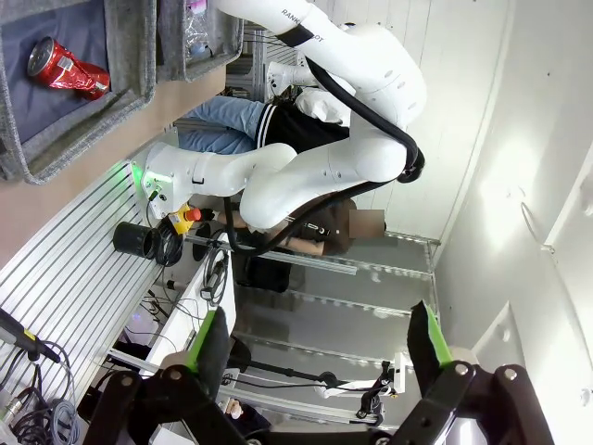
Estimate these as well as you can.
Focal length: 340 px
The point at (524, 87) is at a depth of 2.3m.
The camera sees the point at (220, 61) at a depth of 0.7m.
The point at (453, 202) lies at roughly 3.6m from the camera.
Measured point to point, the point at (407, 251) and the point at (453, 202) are 0.8m apart.
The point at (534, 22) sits 2.0m from the camera.
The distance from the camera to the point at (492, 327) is 2.2m.
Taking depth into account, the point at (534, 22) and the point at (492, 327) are 2.7m apart.
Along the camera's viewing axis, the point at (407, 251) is 3.9m out.
